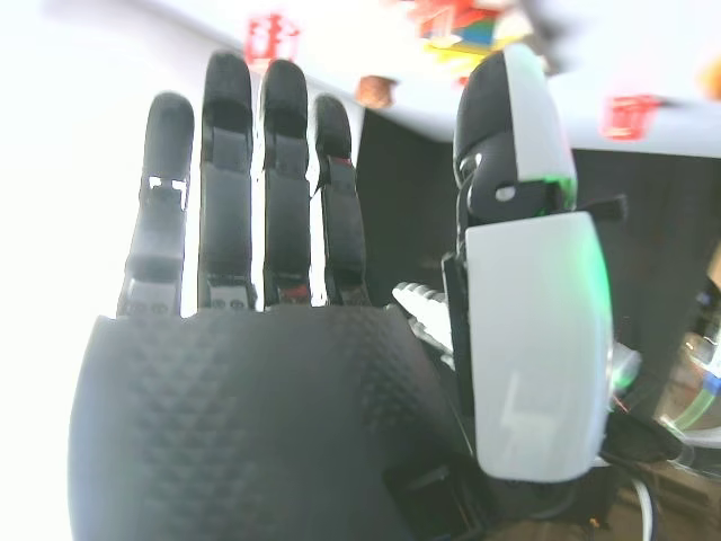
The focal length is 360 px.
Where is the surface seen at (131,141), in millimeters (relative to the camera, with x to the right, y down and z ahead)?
(-226, -145, 339)

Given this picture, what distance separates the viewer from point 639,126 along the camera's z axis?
37.5cm

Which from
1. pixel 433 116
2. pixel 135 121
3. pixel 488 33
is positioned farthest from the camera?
pixel 433 116

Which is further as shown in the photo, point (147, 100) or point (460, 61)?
point (147, 100)

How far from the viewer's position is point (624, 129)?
0.382 m

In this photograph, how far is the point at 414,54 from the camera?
35.6cm

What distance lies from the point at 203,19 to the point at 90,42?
0.331 ft

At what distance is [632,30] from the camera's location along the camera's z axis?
250 millimetres

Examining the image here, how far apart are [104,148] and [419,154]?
1.879 ft

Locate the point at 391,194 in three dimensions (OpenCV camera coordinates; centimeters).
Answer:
(5.8, -19.3, 72.5)

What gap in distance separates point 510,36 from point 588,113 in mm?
282

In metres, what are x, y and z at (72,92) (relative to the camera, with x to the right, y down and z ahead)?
(-0.247, -0.168, 0.287)

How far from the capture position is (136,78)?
323mm

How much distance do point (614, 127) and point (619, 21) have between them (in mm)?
175

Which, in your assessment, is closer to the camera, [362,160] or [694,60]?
[694,60]

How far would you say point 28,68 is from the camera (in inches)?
10.17

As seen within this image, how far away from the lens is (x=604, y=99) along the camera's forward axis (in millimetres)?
404

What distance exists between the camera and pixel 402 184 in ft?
2.425

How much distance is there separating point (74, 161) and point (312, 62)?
27.3 centimetres

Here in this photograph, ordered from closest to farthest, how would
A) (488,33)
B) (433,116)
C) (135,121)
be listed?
(488,33), (135,121), (433,116)

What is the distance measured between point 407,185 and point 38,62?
59.9 centimetres

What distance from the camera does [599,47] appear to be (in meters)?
0.284

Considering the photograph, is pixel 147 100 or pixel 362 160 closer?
pixel 147 100
